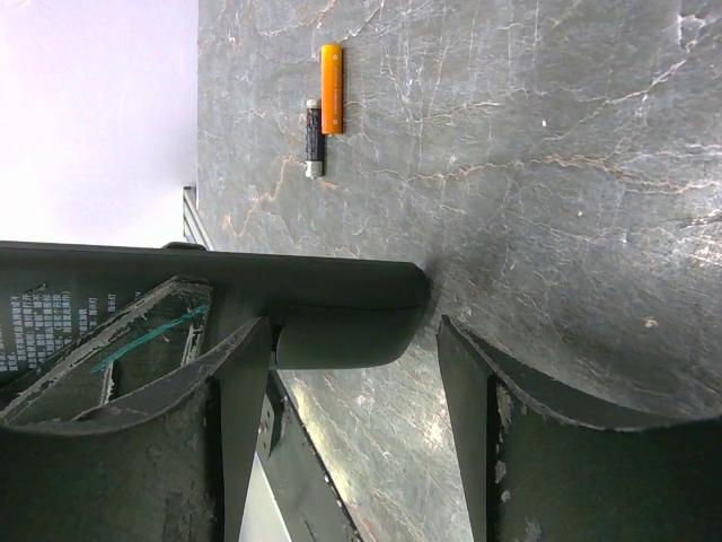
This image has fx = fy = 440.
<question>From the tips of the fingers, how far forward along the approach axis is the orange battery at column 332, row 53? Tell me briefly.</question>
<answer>14.0 centimetres in the pointing direction.</answer>
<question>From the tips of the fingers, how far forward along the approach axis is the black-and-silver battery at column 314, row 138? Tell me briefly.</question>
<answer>13.2 centimetres in the pointing direction.</answer>
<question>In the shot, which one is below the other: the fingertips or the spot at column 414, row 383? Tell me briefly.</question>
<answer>The spot at column 414, row 383 appears below the fingertips in the shot.</answer>
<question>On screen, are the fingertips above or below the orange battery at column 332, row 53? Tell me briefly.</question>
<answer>The fingertips appear below the orange battery at column 332, row 53 in the image.</answer>
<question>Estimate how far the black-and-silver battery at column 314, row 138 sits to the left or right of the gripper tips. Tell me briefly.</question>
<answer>Probably 2.1 centimetres left.</answer>
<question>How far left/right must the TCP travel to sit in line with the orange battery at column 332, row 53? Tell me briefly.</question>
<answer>My estimate is 0.9 centimetres left.</answer>
